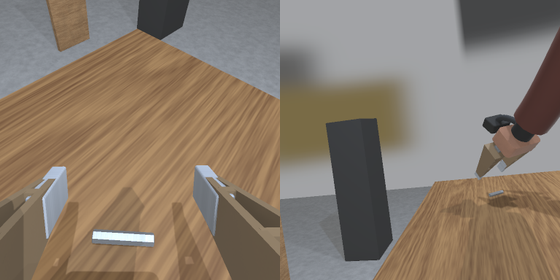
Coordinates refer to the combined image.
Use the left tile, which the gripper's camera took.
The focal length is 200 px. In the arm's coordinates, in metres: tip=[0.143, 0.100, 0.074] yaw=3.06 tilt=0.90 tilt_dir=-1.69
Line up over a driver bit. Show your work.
Driver bit: pixel (123, 237)
Where the gripper would land if lowered vertically: (126, 209)
Error right in the picture ~ -0.002 m
Error up in the picture ~ -0.020 m
Picture right, in the arm's axes = (cos(yaw), sin(yaw)) = (cos(3.06), sin(3.06)) = (-0.997, 0.082)
Picture up, in the arm's axes = (-sin(yaw), cos(yaw)) = (-0.082, -0.997)
Move = error right * picture right + error up * picture up = -0.002 * (-0.997, 0.082) + (-0.020) * (-0.082, -0.997) = (0.004, 0.020) m
New position = tip + move = (0.143, 0.100) + (0.004, 0.020) = (0.147, 0.120) m
Length of the move = sqrt(0.004**2 + 0.020**2) = 0.02040 m
Lined up already (within 0.02 m)? 0.02040 >= 0.02, so no
